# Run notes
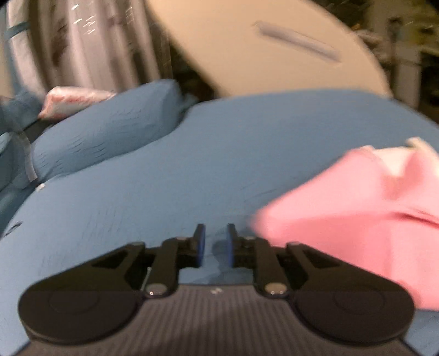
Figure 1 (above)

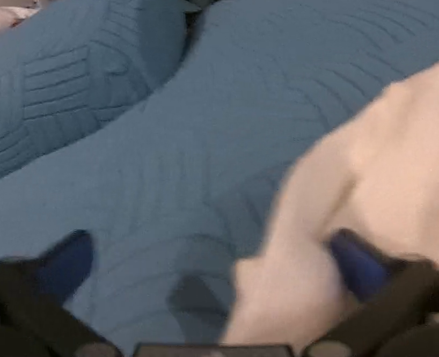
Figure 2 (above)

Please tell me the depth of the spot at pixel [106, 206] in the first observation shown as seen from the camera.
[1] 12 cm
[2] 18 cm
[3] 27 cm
3
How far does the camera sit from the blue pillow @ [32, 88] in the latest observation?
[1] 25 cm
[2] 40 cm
2
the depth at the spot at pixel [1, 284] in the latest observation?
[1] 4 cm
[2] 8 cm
2
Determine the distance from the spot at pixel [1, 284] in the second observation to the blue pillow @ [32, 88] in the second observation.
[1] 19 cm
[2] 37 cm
2
